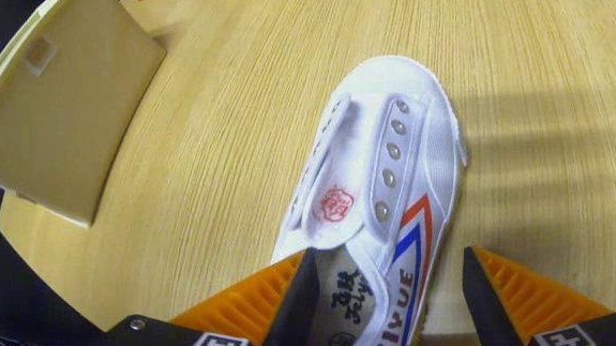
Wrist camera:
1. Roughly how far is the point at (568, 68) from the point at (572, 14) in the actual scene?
approx. 76 mm
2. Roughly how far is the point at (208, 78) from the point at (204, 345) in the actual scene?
approx. 330 mm
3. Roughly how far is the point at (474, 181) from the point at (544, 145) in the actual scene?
approx. 56 mm
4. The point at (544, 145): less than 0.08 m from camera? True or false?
false
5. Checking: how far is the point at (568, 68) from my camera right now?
approx. 198 mm
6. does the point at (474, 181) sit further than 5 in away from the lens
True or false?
true
